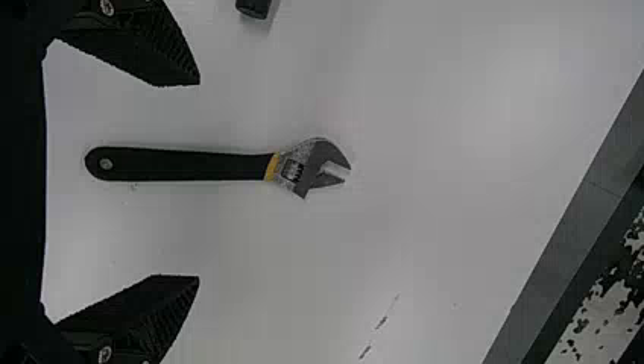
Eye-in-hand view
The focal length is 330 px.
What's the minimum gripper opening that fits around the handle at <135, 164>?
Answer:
2 cm
